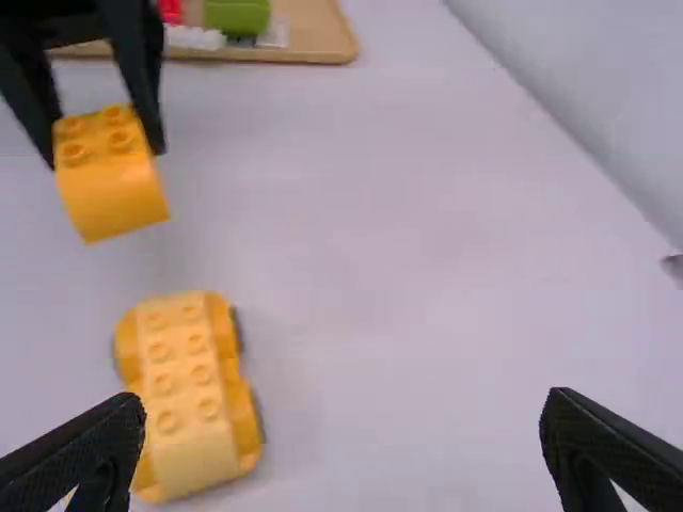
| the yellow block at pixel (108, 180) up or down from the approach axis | up |
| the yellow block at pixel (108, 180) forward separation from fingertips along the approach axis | 7 cm |
